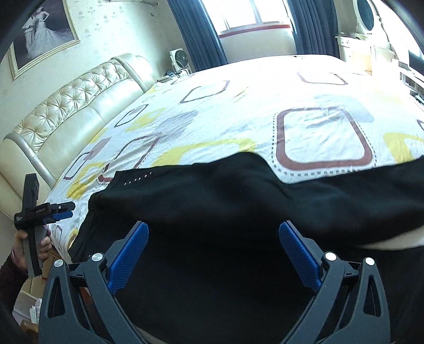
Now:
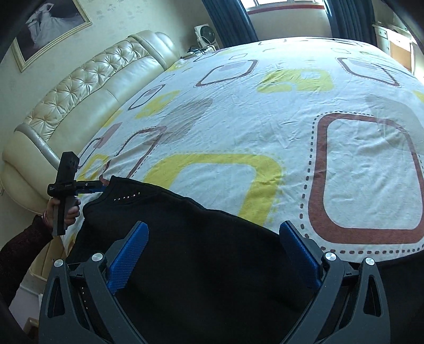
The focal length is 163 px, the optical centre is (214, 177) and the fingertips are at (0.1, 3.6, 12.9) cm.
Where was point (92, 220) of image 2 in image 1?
[104, 202]
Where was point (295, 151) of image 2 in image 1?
[263, 132]
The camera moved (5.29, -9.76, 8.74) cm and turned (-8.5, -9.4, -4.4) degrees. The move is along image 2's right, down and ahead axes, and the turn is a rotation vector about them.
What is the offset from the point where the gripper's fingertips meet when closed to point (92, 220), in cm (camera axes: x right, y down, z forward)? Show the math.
In image 1: (104, 202)
Lens distortion: too large to triangulate
Depth by eye ≈ 23.0 cm
Right of the camera ≈ -22.4 cm
Down from the camera ≈ 7.9 cm
From the fingertips = (right, down, depth) - fingertips = (-22.4, 7.9, 23.0) - (0.1, 3.6, 12.9) = (-22.5, 4.3, 10.1) cm
Between the fingers? no
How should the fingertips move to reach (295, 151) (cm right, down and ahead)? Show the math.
In image 1: (263, 132)
Lens distortion: large, but it has little effect on this depth
Without the rotation = (263, 132) rotated by (8.5, 9.4, 4.4) degrees = (303, 106)
Parallax in y = 106 - 151 = -45 px
Pixels from centre = 106 - 177 = -71 px
Depth = (focal length * move down - pixels from centre * move ahead) / parallax = (163 * (-9.76) - (-71) * 8.74) / (-45) = (-1590.88 - (-620.54)) / (-45) = -970.34 / (-45) = 21.6 cm
Right of the camera ≈ 12.0 cm
Down from the camera ≈ -3.8 cm
From the fingertips = (right, down, depth) - fingertips = (12.0, -3.8, 21.6) - (0.1, 3.6, 12.9) = (11.9, -7.4, 8.7) cm
Between the fingers? no
